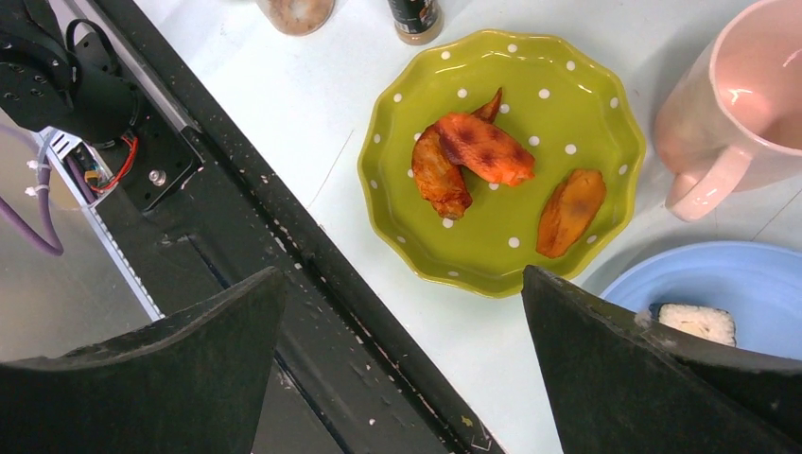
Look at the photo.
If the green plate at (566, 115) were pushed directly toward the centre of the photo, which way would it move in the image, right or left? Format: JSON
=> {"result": "left"}
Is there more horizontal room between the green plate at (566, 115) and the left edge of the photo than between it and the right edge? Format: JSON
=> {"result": "yes"}
